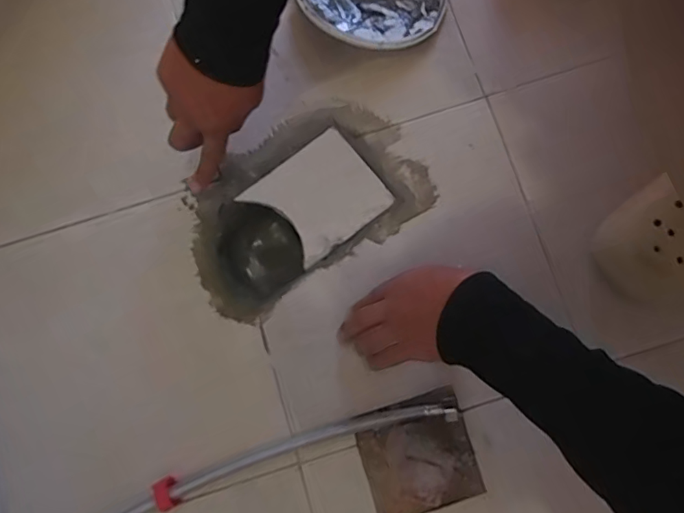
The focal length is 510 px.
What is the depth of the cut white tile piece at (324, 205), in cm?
54.1
